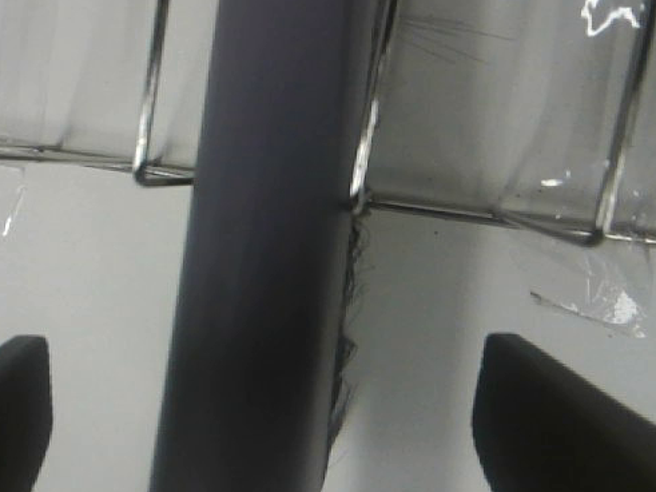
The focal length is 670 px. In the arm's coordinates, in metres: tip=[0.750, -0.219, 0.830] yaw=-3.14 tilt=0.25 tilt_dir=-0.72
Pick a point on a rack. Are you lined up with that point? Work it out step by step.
Rack: pixel (585, 231)
Spot straight below the gripper: (312, 247)
Offset right in the picture ≈ 0.079 m
Offset up in the picture ≈ 0.011 m
Picture right, in the arm's axes = (cos(yaw), sin(yaw)) = (cos(-3.14), sin(-3.14)) = (-1.000, -0.002)
Picture up, in the arm's axes = (-sin(yaw), cos(yaw)) = (0.002, -1.000)
Move = offset right * picture right + offset up * picture up = 0.079 * (-1.000, -0.002) + 0.011 * (0.002, -1.000) = (-0.079, -0.011) m
New position = tip + move = (0.750, -0.219) + (-0.079, -0.011) = (0.671, -0.230) m
Length of the move = sqrt((-0.079)^2 + (-0.011)^2) = 0.080 m
Lined up (within 0.02 m)? 0.080 >= 0.02, so no
